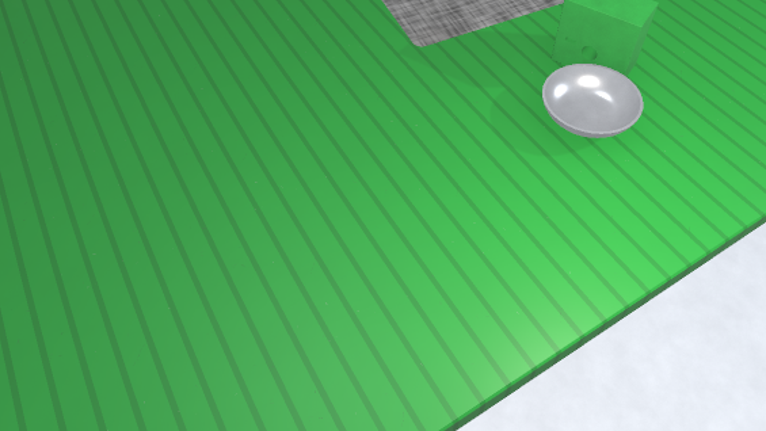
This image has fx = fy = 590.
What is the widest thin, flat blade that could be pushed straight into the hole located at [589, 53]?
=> 1.9 centimeters
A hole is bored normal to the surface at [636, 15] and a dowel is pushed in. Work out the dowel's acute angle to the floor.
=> 90°
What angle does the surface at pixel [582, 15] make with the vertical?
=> 0°
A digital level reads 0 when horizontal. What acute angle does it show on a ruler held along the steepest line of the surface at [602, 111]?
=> 0°
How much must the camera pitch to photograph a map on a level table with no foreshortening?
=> 35°
